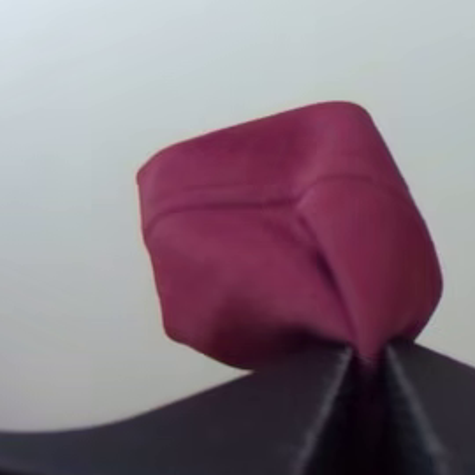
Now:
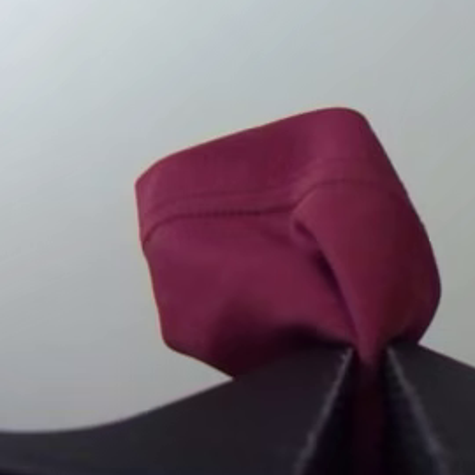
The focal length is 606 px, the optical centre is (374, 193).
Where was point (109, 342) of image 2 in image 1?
[105, 110]
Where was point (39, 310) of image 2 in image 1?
[43, 86]
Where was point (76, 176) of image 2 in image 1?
out of view
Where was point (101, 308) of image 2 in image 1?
[99, 80]
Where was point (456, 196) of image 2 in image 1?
out of view
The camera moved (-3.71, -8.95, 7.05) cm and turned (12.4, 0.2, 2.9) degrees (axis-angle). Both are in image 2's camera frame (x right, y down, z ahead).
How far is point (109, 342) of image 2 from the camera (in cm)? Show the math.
Match in image 1: (105, 110)
Lens distortion: too large to triangulate
Depth by eye ≈ 54.8 cm
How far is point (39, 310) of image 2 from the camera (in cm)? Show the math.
Match in image 1: (43, 86)
Lens distortion: too large to triangulate
Depth by eye ≈ 54.3 cm
